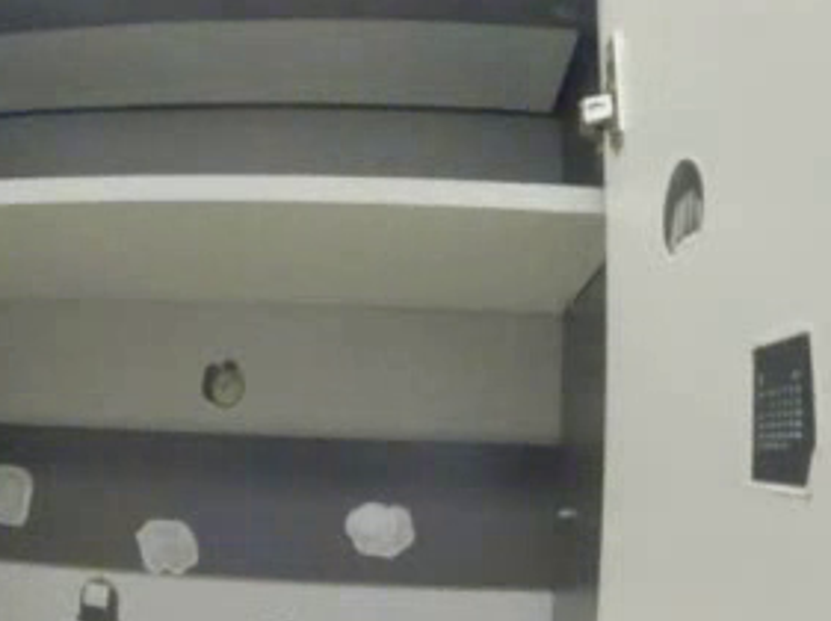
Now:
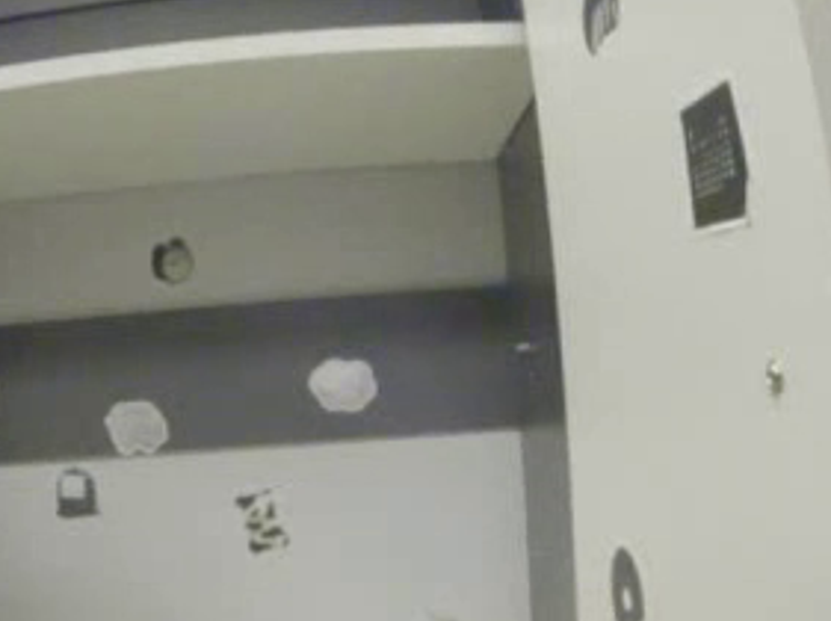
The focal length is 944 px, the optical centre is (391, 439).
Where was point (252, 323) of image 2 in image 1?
[297, 456]
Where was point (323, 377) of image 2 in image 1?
[362, 519]
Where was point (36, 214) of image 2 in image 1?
[95, 316]
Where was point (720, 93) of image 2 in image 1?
[797, 342]
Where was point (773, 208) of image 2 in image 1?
out of view
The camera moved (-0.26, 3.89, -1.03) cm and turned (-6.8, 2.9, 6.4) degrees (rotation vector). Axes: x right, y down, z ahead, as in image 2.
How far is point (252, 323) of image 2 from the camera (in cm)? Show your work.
In image 1: (297, 456)
Lens distortion: too large to triangulate
Estimated depth ≈ 72.5 cm
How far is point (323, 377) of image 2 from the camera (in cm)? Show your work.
In image 1: (362, 519)
Lens distortion: too large to triangulate
Estimated depth ≈ 73.3 cm
